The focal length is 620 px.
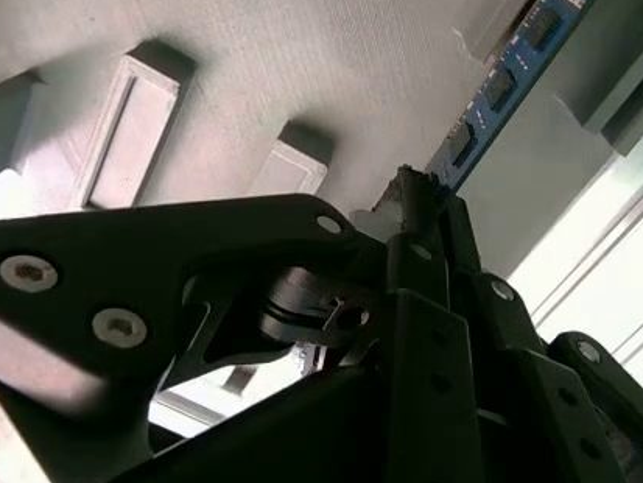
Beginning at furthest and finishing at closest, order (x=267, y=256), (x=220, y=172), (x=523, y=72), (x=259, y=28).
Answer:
(x=220, y=172) → (x=259, y=28) → (x=523, y=72) → (x=267, y=256)

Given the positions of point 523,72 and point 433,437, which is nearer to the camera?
point 433,437

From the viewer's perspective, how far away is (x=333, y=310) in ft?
0.37

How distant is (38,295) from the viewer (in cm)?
7.7

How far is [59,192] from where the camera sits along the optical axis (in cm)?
21.4

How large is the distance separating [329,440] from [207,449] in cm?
1.5

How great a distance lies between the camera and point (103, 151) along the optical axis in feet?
0.62

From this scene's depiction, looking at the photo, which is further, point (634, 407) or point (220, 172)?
point (220, 172)

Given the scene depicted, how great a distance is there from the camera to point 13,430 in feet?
0.24

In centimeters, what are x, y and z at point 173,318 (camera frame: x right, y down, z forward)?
(-1.9, 1.0, 8.2)

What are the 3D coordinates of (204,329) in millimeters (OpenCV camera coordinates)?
(-19, 15, 104)

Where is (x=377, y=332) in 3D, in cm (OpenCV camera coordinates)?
(0.9, 1.5, 9.9)

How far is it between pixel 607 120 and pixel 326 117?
0.08 m

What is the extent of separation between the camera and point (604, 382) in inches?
4.38

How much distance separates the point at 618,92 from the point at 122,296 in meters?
0.13

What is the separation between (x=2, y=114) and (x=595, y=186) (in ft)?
0.59

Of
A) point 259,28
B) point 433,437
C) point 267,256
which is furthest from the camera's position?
point 259,28

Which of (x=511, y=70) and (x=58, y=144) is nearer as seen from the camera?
(x=511, y=70)

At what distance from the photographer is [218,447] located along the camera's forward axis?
0.229ft

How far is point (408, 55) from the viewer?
17.6cm

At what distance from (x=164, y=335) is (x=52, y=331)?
13 millimetres

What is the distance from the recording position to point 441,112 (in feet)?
0.60

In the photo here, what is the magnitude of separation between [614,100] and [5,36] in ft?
0.56
